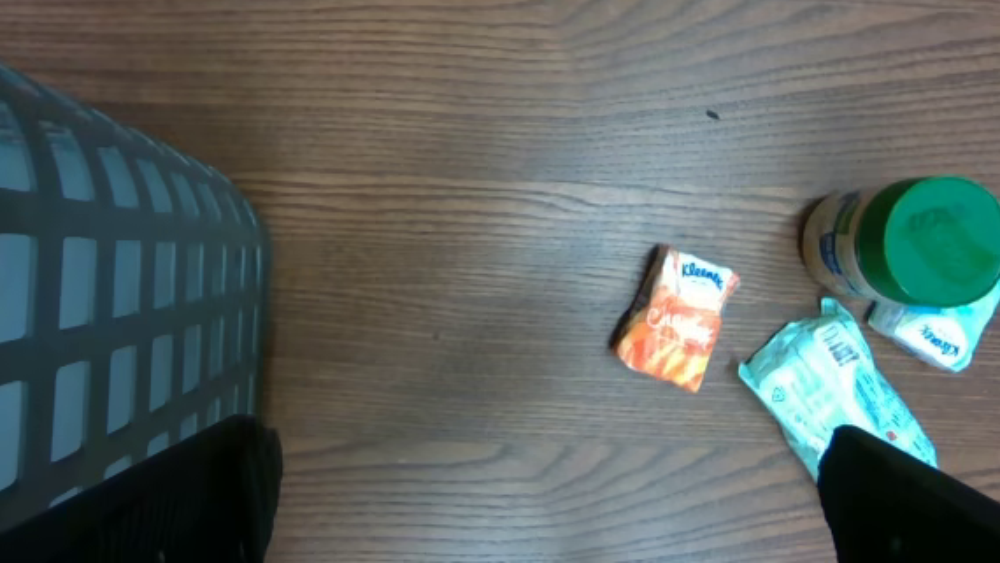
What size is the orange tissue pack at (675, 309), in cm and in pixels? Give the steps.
True span ≈ 7.4 cm
Opposite edges: (650, 377), (695, 257)
Apparent span = √((695 - 650)² + (377 - 257)²) = 128 px
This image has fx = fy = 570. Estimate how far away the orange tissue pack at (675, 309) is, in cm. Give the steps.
Depth = focal length × true span / apparent span = 570 × 7.4 / 128 = 33.0 cm
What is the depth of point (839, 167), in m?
0.361
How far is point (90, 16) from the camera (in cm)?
34.2
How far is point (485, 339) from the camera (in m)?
0.353
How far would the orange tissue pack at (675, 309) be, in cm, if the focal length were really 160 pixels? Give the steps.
Depth = focal length × true span / apparent span = 160 × 7.4 / 128 = 9.2 cm
